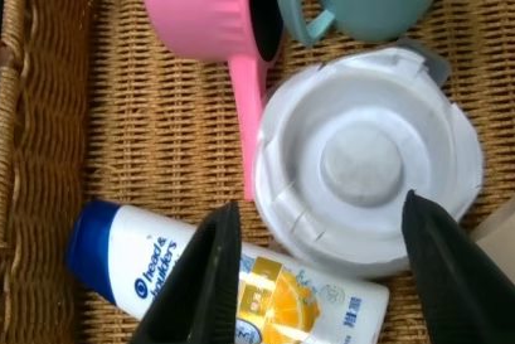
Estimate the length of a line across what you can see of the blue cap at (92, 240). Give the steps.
Real span ≈ 4.7 cm
Edge pixels: (90, 288), (95, 201)
Span in pixels = √((95 - 90)² + (288 - 201)²) = 87 px
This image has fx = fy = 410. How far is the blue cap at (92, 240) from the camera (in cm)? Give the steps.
Depth = focal length · real span / span in pixels = 410 · 4.7 / 87 = 22.1 cm
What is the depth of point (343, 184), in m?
0.17
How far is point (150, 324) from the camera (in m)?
0.08
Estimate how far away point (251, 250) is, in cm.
20.3
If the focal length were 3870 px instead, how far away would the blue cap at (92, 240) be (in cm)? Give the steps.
Depth = focal length · real span / span in pixels = 3870 · 4.7 / 87 = 209.1 cm
